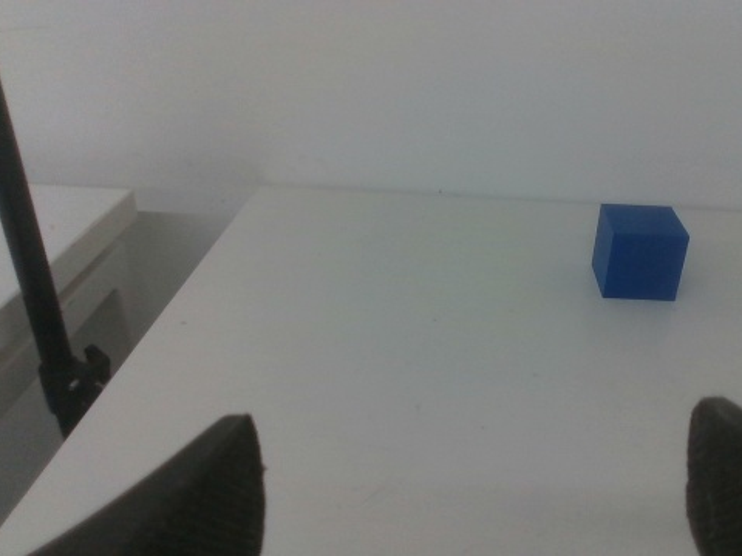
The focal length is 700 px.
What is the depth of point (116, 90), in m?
0.617
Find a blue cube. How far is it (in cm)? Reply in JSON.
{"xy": [642, 237], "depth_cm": 46.1}
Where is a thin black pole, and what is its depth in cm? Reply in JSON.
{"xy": [73, 379], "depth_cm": 48.0}
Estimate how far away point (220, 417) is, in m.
0.374
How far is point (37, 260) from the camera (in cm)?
44.5
